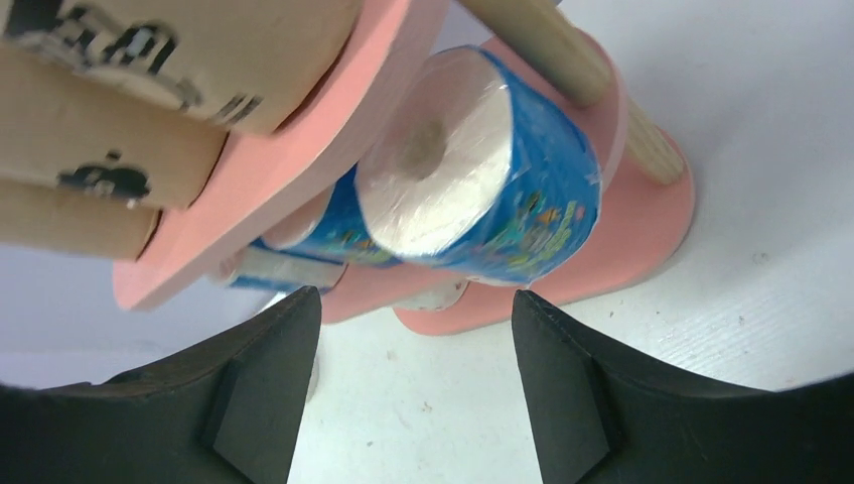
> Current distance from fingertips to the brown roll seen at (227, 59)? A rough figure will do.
103 millimetres
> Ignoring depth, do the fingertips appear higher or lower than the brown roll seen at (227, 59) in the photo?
lower
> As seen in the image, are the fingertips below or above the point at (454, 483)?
above
